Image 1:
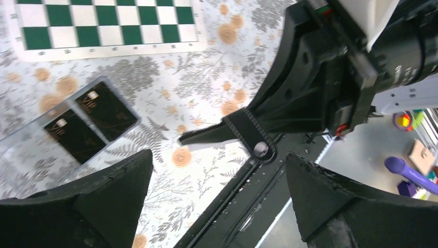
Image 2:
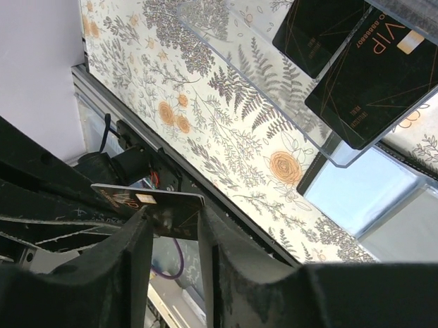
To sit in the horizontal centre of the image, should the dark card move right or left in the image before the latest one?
Right
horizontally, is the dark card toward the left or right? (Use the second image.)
Right
